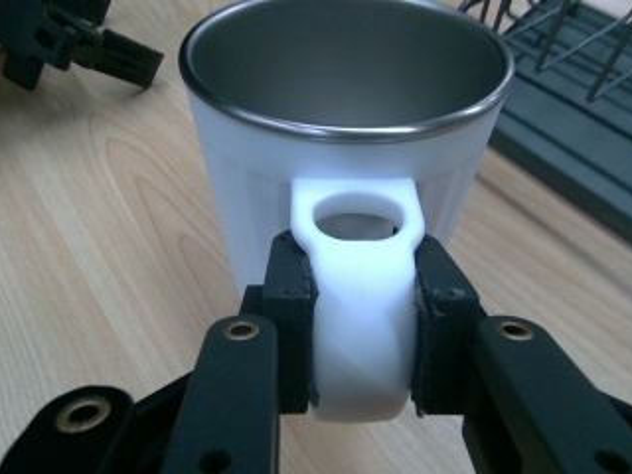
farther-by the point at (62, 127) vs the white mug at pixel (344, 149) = 6.7 inches
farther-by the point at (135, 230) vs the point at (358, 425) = 2.1 inches
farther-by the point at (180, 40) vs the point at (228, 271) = 4.3 inches
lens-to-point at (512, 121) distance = 9.0 inches
